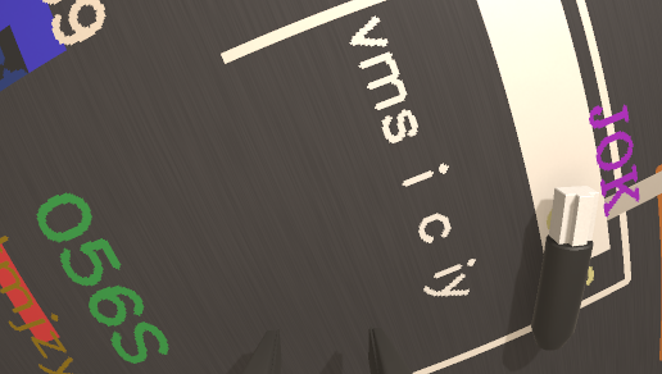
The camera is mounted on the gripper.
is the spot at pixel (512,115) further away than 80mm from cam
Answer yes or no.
Yes

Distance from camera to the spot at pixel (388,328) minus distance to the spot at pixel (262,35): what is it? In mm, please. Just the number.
28

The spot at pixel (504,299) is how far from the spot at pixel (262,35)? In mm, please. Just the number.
105

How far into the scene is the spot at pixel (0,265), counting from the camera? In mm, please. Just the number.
128

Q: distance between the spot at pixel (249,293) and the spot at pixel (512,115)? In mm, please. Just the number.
89

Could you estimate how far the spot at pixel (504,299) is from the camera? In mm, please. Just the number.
142

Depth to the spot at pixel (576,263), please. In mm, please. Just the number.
125

